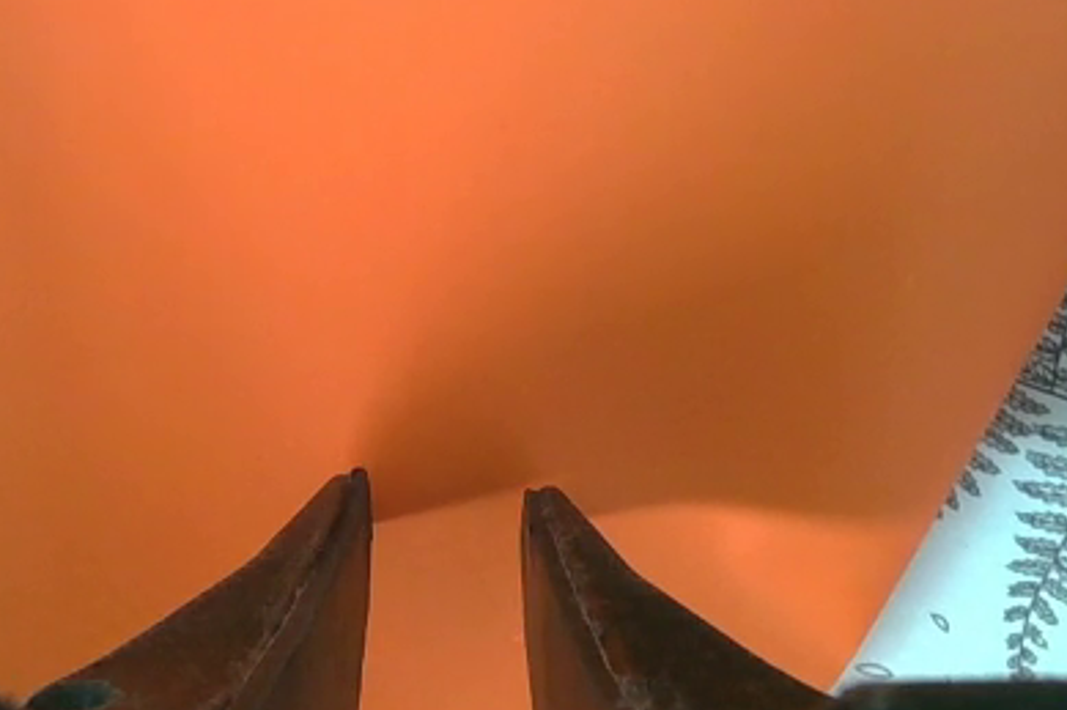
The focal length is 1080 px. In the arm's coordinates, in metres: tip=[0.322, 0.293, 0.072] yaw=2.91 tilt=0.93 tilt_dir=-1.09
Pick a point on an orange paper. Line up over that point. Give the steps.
Orange paper: at (634, 113)
Spot straight below the gripper: (493, 488)
Offset right in the image ≈ 0.015 m
Offset up in the image ≈ 0.054 m
Image right, in the arm's axes = (cos(yaw), sin(yaw)) = (cos(2.91), sin(2.91)) = (-0.973, 0.230)
Image up, in the arm's axes = (-sin(yaw), cos(yaw)) = (-0.230, -0.973)
Move = offset right · image right + offset up · image up = 0.015 · (-0.973, 0.230) + 0.054 · (-0.230, -0.973) = (-0.027, -0.049) m
Goal = tip + move = (0.322, 0.293) + (-0.027, -0.049) = (0.295, 0.244) m
Length of the move = √((-0.027)² + (-0.049)²) = 0.056 m
Lined up before the move (within 0.02 m)? 0.056 ≥ 0.02, so no
